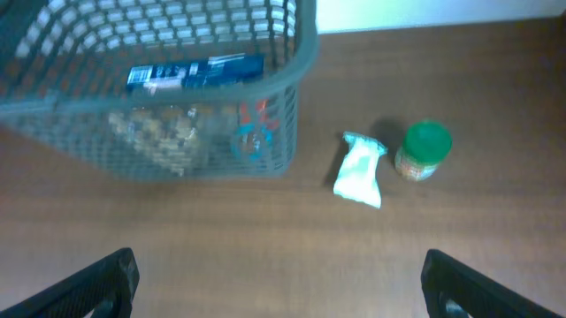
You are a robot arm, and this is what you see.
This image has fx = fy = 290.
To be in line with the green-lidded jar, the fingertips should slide 21 centimetres right.
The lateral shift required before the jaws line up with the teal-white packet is 12 centimetres right.
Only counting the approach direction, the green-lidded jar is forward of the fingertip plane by 32 centimetres.
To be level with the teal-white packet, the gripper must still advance 32 centimetres.
